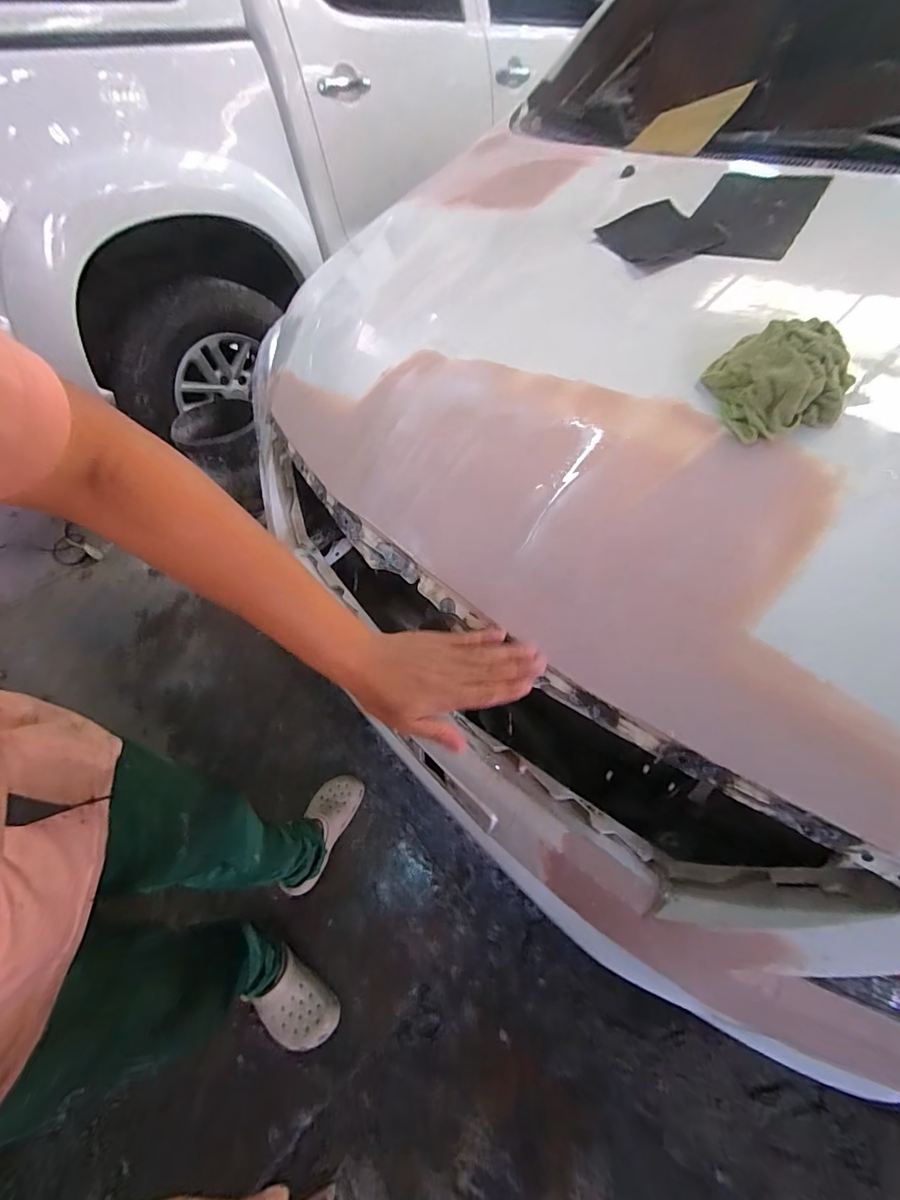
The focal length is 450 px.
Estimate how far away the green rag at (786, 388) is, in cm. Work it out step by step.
Edge pixels: (700, 380), (855, 380)
True span ≈ 15.1 cm
Span in the image = 855 - 700 = 155 px
Distance = focal length · true span / span in the image = 450 · 15.1 / 155 = 43.8 cm
